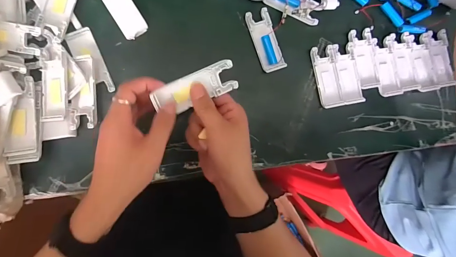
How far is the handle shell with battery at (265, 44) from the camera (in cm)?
45.0
